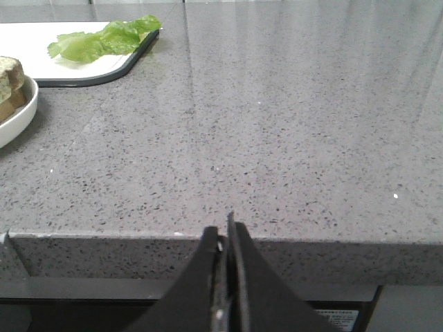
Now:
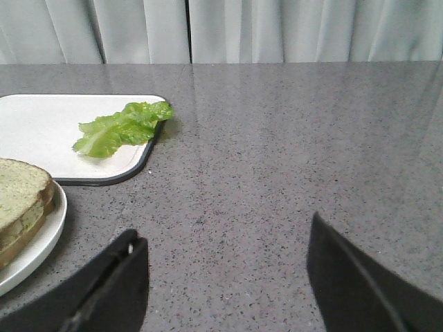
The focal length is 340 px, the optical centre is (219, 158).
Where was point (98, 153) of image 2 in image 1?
[77, 58]
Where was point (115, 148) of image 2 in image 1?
[96, 56]
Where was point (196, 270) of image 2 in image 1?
[183, 148]
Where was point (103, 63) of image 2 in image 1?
[90, 3]
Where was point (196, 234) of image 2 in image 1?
[185, 122]
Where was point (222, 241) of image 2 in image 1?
[214, 126]
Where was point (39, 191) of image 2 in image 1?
[5, 71]
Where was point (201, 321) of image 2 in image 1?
[188, 187]
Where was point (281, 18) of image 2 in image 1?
out of view
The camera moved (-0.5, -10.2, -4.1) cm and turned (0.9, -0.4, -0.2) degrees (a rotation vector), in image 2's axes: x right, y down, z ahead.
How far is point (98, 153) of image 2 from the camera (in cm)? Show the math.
Same point in image 1: (77, 58)
Lens distortion: small
With the camera's turn undone = (77, 58) rotated by (-0.9, 0.4, 0.2) degrees = (81, 64)
Shift in y = 64 - 153 = -89 px
Pixels from centre = 64 - 158 = -94 px
Depth = (focal length × move down - pixels from centre × move ahead) / shift = (340 × (-10.2) - (-94) × (-4.1)) / (-89) = (-3468 - 385.4) / (-89) = -3853.4 / (-89) = 43.3 cm
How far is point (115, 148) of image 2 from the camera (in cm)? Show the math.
Same point in image 1: (96, 56)
Lens distortion: small
With the camera's turn undone = (96, 56) rotated by (-0.9, 0.4, 0.2) degrees = (100, 62)
Shift in y = 62 - 148 = -86 px
Pixels from centre = 62 - 158 = -96 px
Depth = (focal length × move down - pixels from centre × move ahead) / shift = (340 × (-10.2) - (-96) × (-4.1)) / (-86) = (-3468 - 393.6) / (-86) = -3861.6 / (-86) = 44.9 cm
